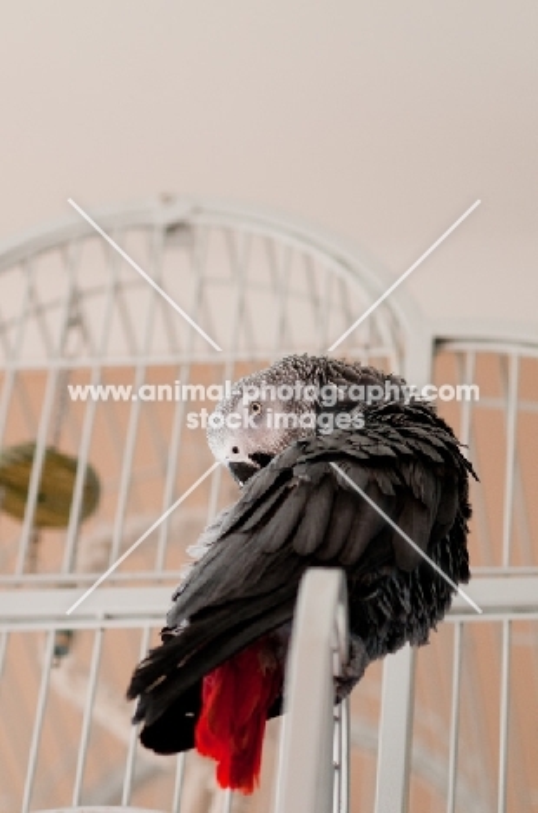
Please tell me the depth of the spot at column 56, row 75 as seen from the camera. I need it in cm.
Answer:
Roughly 159.9 cm from the viewpoint.
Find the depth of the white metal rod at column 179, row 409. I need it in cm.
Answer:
The camera is 124.6 cm from the white metal rod at column 179, row 409.
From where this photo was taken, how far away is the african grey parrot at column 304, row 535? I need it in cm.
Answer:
That's 87.5 cm.
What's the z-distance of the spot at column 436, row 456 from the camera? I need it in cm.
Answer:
About 93.3 cm from the camera.
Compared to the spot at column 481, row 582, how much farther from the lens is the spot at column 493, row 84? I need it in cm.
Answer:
Approximately 38.9 cm.
